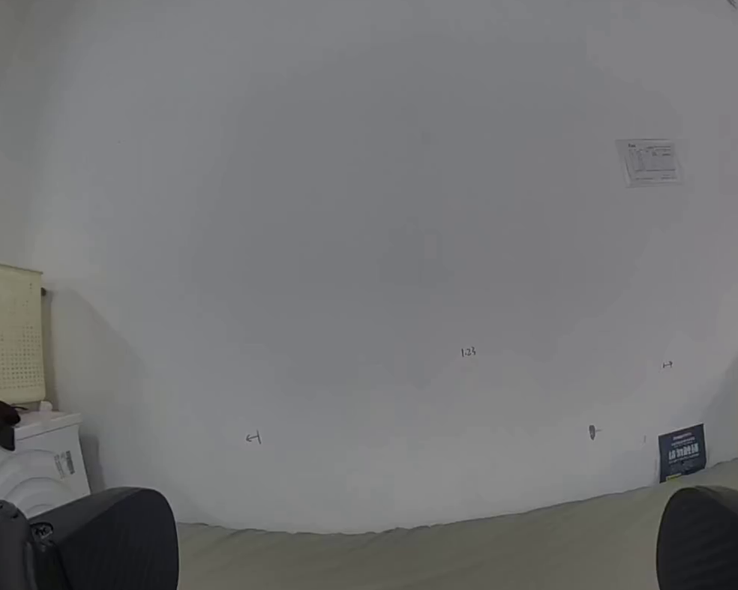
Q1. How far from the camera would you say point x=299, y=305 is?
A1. About 120.2 cm from the camera.

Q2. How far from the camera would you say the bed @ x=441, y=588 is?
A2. About 71.3 cm from the camera.

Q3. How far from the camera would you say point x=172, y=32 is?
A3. About 136.4 cm from the camera.

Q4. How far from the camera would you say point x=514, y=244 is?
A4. About 113.9 cm from the camera.

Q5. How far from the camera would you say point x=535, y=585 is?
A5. About 65.8 cm from the camera.

